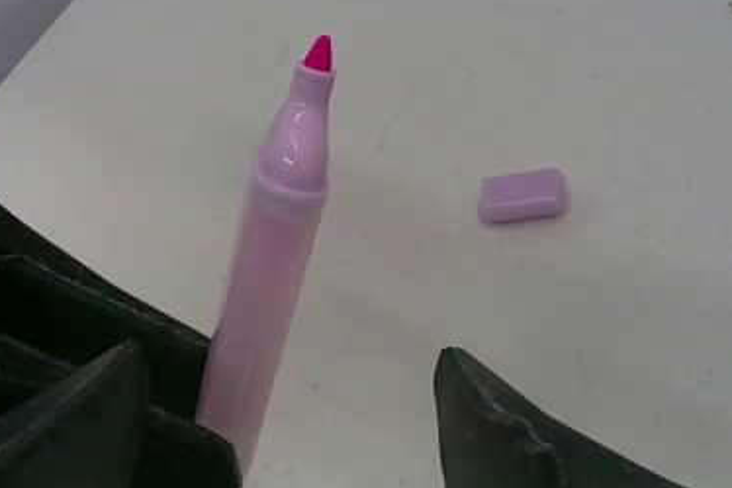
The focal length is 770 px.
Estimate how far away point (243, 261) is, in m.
0.15
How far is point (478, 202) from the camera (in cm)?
40.2
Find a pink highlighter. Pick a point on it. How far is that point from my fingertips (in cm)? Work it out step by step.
Where the fingertips would meet: pixel (289, 367), depth ≈ 14.9 cm
Pink highlighter: pixel (288, 191), depth ≈ 13.9 cm
Ahead = object depth - fingertip depth = 13.9 - 14.9 = -1.0 cm
Right of the fingertips ≈ 0.0 cm
Down from the fingertips ≈ -3.3 cm
Total distance = sqrt(ahead^2 + right^2 + down^2) = sqrt((-1.0)^2 + 0.0^2 + (-3.3)^2) = 3.4 cm
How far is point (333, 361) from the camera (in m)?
0.39
